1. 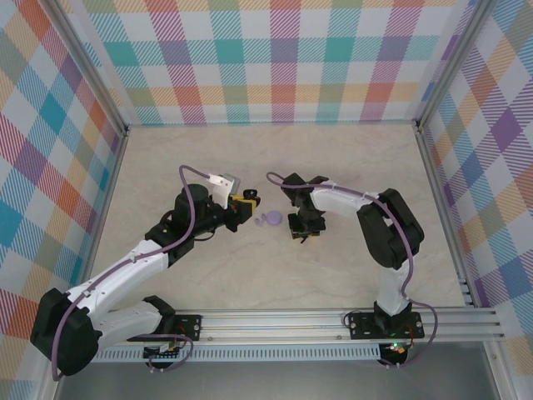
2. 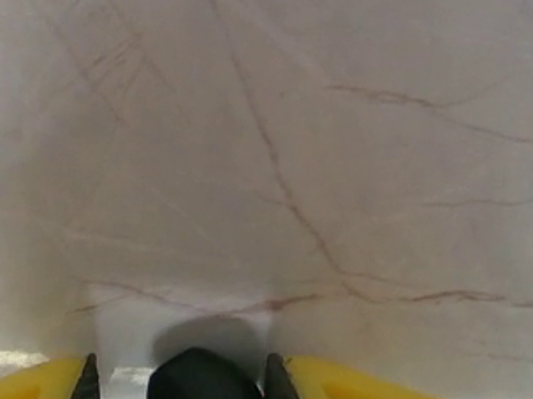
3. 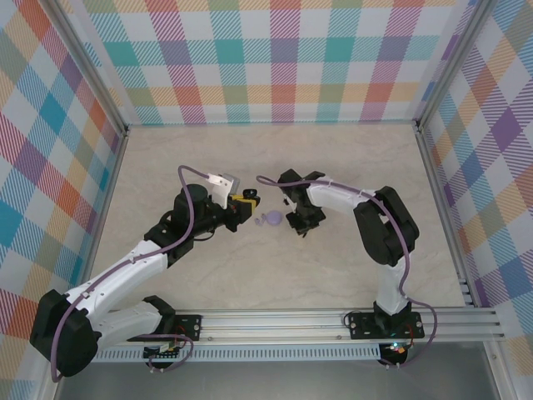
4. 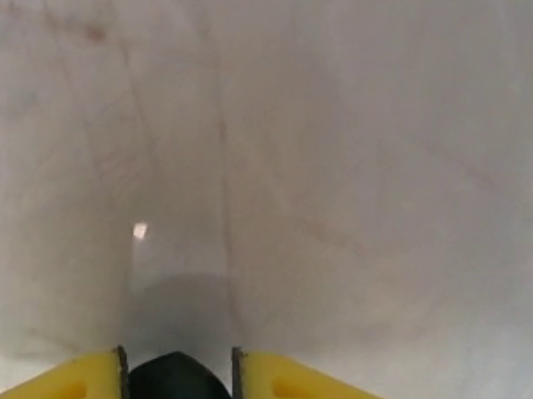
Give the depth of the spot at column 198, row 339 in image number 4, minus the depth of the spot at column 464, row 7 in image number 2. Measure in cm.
2.9
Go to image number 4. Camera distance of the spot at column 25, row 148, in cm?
8.1
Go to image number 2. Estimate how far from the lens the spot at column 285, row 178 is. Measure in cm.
8.0
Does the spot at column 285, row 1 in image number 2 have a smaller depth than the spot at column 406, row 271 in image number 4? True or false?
true
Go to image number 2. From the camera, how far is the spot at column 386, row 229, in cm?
8.5
